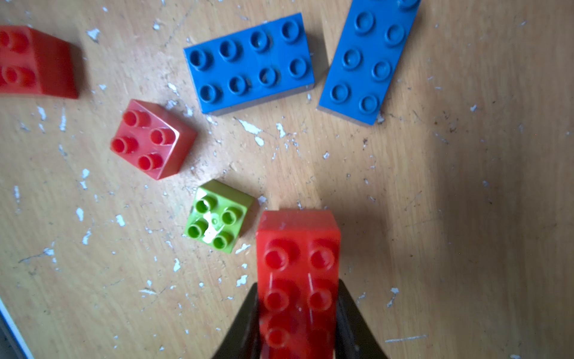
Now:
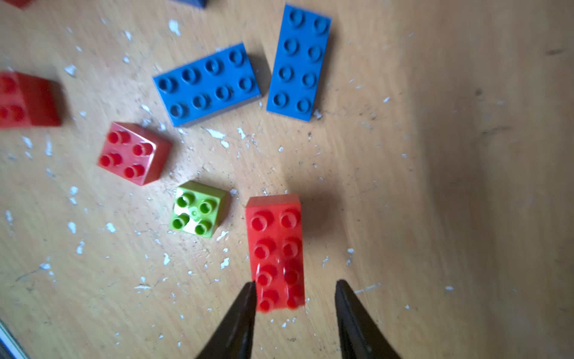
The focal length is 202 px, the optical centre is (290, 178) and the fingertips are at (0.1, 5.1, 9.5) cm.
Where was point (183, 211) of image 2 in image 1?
[202, 216]
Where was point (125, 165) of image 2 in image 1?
[140, 153]
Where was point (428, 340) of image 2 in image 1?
out of view
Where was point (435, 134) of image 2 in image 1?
[533, 160]
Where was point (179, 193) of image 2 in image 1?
[200, 194]
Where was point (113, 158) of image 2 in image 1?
[128, 143]
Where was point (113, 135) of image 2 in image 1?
[131, 116]
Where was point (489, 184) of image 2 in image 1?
out of view
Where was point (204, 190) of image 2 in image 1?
[229, 194]
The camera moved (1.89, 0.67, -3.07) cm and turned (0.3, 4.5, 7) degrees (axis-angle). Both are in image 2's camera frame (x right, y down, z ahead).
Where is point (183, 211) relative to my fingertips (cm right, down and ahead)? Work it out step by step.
Match in image 1: (202, 216)
Lens distortion: small
With the camera's turn undone = (202, 216) rotated by (-0.3, -4.5, -7) degrees = (188, 230)
Parallax in y = 230 − 211 = 19 px
Pixels from centre = 230 − 178 = 52 px
Depth = (focal length × move down − pixels from centre × move ahead) / parallax = (202 × 0.67 − 52 × (-3.07)) / 19 = (135.34 − (-159.64)) / 19 = 294.98 / 19 = 15.5 cm
Right of the camera = (x − centre x) × depth / focal length = (183 − 290) × 15.5 / 202 = -8.2 cm
Down from the camera = (y − centre y) × depth / focal length = (211 − 178) × 15.5 / 202 = 2.5 cm
Offset = (right, down, depth) − fingertips = (-8.2, 2.5, 15.5) − (0.1, 5.1, 9.5) = (-8.3, -2.6, 6.0) cm
Between the fingers? no
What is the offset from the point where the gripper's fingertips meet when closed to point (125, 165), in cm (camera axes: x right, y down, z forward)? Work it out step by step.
Match in image 1: (140, 153)
Lens distortion: small, but non-square pixels can throw off triangulation
Depth by eye ≈ 14.0 cm
Right of the camera = (x − centre x) × depth / focal length = (125 − 290) × 14.0 / 202 = -11.4 cm
Down from the camera = (y − centre y) × depth / focal length = (165 − 178) × 14.0 / 202 = -0.9 cm
Offset = (right, down, depth) − fingertips = (-11.4, -0.9, 14.0) − (0.1, 5.1, 9.5) = (-11.5, -6.0, 4.5) cm
Between the fingers? no
